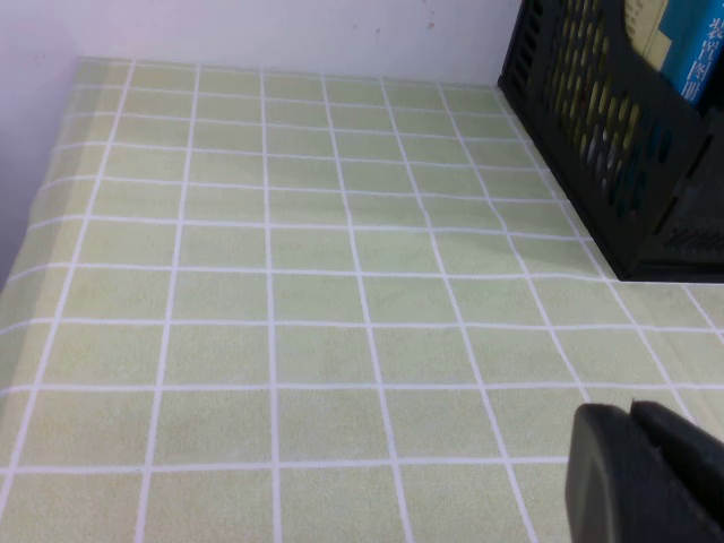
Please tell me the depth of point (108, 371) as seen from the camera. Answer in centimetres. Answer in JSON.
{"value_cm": 29.7}
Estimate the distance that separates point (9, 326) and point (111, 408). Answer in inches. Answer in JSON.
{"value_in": 3.0}
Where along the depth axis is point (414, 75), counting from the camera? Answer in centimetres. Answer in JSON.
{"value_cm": 58.5}
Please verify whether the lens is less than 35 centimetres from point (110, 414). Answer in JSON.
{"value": true}
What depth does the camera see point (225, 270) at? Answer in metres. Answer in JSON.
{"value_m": 0.359}
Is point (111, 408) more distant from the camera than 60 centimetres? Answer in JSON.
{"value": false}
